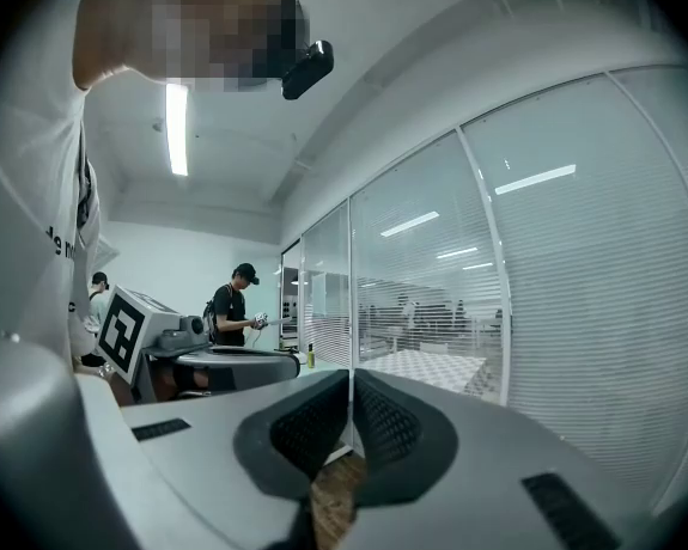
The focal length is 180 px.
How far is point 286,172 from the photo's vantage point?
2453mm

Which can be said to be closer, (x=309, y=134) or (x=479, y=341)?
(x=479, y=341)

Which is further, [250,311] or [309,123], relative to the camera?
[250,311]

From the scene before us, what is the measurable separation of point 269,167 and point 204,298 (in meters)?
2.181

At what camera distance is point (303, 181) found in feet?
8.521

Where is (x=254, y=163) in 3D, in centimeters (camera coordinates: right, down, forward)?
(-132.2, -165.0, 228.1)

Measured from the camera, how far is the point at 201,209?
2.446 metres

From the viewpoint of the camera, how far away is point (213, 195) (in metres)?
2.570

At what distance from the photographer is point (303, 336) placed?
211.2cm

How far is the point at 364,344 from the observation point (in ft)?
4.345

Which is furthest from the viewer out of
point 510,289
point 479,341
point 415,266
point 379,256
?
point 379,256

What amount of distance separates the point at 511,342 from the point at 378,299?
0.845 m

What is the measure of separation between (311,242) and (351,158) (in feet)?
3.415

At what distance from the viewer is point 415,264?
41.40 inches

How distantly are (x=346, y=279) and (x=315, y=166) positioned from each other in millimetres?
1798

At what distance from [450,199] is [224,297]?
188.3 centimetres

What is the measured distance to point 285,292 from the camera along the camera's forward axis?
9.745ft

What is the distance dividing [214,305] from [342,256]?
49.40 inches

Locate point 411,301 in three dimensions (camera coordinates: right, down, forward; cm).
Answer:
(41.1, 16.4, 105.3)

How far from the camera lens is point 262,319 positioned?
5.053 ft

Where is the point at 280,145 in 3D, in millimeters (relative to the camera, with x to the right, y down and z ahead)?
(-840, -1709, 2032)

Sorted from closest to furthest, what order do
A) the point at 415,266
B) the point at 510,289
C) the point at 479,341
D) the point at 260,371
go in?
the point at 260,371, the point at 510,289, the point at 479,341, the point at 415,266

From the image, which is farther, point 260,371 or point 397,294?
point 397,294
